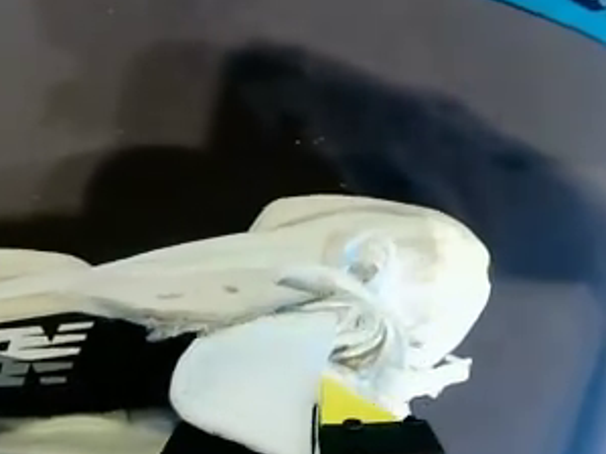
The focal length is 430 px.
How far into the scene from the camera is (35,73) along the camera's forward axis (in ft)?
0.556

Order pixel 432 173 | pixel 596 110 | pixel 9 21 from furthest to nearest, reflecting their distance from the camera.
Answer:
pixel 596 110 > pixel 432 173 > pixel 9 21

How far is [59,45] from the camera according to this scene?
174mm

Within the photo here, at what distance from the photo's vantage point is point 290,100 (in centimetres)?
22.2

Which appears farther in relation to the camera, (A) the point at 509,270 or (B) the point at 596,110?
(B) the point at 596,110

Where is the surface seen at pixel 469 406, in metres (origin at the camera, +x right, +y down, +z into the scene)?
(0.122, 0.133, 0.278)

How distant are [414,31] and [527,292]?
214mm

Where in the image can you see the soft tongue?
(254, 388)

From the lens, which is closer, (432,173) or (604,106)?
(432,173)

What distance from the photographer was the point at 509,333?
29.2 centimetres

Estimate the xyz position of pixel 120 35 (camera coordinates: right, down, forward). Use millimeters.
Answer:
(-92, -96, 186)

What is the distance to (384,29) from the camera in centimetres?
24.5

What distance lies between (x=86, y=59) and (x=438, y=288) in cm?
20.3

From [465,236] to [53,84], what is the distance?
0.712 feet

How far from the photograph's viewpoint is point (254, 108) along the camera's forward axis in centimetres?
21.4

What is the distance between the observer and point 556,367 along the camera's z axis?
32.3cm

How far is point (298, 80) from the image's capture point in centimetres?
22.4

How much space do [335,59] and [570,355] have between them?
1.099ft
